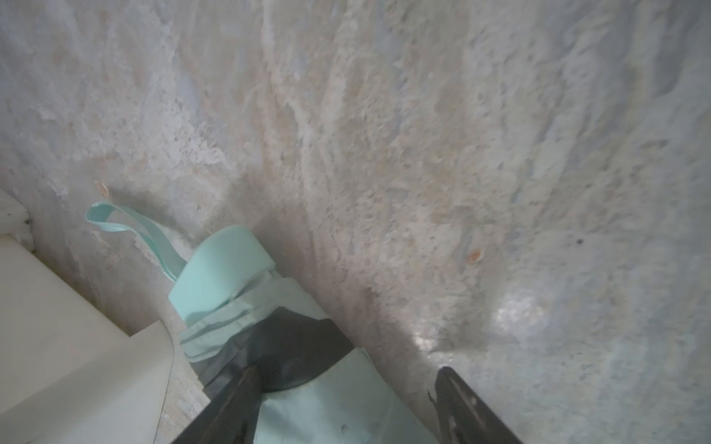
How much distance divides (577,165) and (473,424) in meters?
0.078

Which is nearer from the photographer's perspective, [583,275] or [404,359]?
[583,275]

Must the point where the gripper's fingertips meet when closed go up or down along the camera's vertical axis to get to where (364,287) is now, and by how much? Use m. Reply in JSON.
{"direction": "up", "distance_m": 0.029}

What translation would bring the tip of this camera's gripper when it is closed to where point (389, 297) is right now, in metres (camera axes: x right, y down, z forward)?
(0.018, -0.025, 0.011)

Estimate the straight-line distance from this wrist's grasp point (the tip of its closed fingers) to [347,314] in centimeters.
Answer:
2.5

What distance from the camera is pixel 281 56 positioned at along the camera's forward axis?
0.317 feet

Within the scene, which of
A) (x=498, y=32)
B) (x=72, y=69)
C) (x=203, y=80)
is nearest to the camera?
(x=498, y=32)

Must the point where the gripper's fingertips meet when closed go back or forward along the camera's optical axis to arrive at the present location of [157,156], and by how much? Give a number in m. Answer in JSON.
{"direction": "forward", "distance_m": 0.033}

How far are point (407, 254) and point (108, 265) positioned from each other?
0.194 meters

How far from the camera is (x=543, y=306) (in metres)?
0.089

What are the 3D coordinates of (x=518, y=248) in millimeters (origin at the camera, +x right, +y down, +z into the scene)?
(61, 5, 88)

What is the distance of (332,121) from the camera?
97mm

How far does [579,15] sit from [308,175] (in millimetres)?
95

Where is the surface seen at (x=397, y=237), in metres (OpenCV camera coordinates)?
(0.021, 0.001, 0.099)

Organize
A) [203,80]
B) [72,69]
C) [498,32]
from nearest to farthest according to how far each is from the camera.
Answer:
[498,32]
[203,80]
[72,69]

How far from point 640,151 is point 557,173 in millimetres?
20

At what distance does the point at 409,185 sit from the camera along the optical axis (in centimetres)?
9.4

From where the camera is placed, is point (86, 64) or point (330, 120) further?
point (86, 64)

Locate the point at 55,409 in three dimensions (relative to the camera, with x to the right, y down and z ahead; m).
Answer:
(-0.136, 0.076, 0.116)

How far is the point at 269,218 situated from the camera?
4.56 inches

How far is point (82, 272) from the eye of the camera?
177mm

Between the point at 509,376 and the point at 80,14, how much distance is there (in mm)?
247

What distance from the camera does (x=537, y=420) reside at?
0.099 metres

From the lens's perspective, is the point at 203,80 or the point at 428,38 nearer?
the point at 428,38

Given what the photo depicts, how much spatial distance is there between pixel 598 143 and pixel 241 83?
0.419 ft

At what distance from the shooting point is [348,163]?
0.099m

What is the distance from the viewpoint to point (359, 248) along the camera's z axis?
0.105 m
